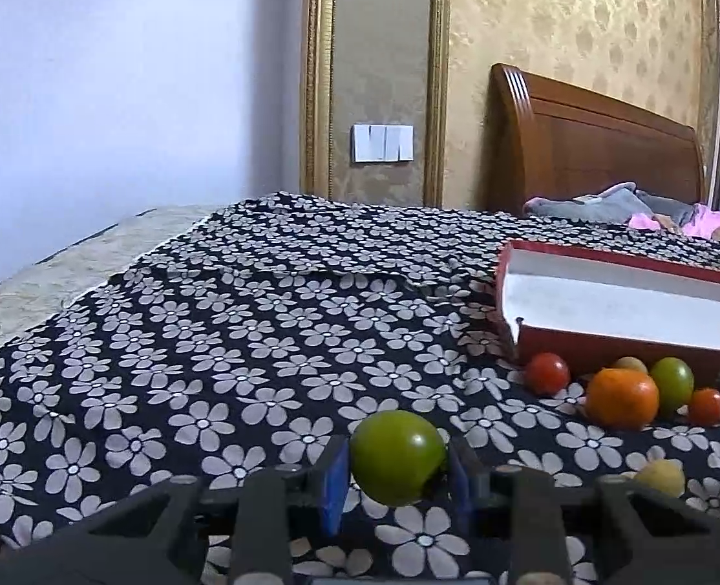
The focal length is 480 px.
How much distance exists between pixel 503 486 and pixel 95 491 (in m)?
0.192

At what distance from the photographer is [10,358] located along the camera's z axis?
0.291 meters

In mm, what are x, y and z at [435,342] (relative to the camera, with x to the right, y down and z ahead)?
(55, 36, 348)

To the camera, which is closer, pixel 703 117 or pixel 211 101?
pixel 211 101

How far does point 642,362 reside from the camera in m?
0.281

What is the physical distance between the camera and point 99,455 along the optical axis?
0.686 feet

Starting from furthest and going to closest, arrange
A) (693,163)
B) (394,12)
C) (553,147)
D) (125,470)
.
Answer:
(693,163) → (553,147) → (394,12) → (125,470)

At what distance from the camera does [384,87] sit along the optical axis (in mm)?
1089

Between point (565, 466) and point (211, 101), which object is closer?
point (565, 466)

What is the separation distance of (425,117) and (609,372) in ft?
3.465

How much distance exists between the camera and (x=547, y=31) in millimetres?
1396

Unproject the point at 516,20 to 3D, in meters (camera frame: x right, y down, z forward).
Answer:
(0.477, -0.882, 1.308)

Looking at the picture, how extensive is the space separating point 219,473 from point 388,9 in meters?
1.133

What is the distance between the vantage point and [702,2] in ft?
6.528

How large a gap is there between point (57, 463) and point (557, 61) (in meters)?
1.760

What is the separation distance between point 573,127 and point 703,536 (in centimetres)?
166.2

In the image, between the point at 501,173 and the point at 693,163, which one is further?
the point at 693,163

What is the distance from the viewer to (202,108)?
94.7cm

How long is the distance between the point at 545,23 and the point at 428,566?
5.602 ft

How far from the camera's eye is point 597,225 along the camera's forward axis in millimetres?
735

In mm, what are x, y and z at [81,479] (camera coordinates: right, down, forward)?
(-140, 88, 196)

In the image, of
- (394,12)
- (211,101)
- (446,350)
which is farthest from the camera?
(394,12)

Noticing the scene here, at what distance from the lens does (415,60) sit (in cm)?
111.2
